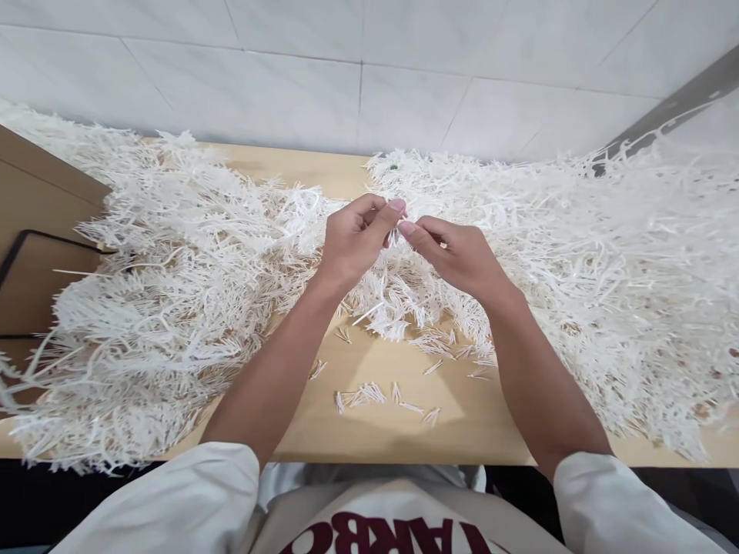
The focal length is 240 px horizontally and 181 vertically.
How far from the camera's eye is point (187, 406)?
288 mm

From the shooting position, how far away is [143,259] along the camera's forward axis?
35.5 cm

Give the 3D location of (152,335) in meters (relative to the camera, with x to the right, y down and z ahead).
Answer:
(-0.241, 0.086, 0.272)

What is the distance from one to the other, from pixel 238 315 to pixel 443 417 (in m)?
0.31

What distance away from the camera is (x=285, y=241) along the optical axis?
1.054ft

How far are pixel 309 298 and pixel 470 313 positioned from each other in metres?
0.23

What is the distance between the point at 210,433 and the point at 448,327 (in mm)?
296

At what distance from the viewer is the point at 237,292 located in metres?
0.33

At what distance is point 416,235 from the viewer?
0.22 metres

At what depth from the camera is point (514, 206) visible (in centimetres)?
34.3

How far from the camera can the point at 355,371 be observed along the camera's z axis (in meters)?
0.32

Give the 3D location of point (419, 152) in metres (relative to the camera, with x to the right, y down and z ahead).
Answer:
(0.092, -0.302, 0.446)

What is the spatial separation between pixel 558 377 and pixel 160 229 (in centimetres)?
51.3

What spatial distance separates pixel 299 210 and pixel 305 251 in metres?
0.07

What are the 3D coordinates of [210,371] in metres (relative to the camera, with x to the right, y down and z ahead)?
(-0.198, 0.156, 0.305)

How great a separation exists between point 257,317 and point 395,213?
248 millimetres

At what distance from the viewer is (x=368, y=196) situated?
22.5 centimetres

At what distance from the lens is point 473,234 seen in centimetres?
21.2
